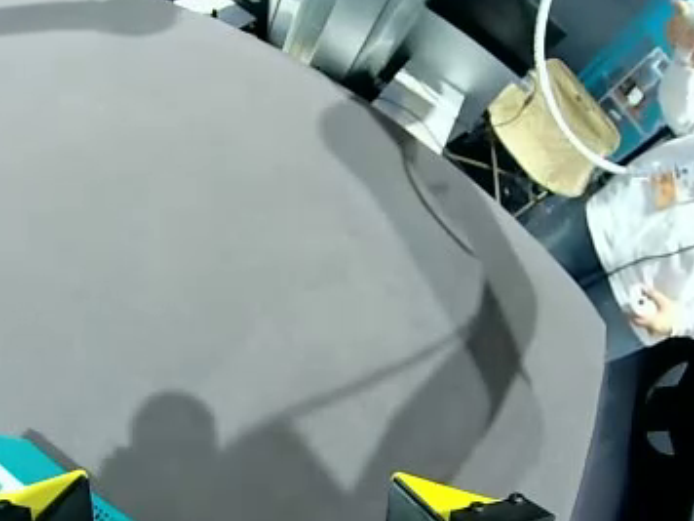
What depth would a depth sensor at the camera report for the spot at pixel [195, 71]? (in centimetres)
50.2cm.

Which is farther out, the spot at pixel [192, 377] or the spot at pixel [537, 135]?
The spot at pixel [537, 135].

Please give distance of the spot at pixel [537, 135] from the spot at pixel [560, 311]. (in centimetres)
142.0cm.

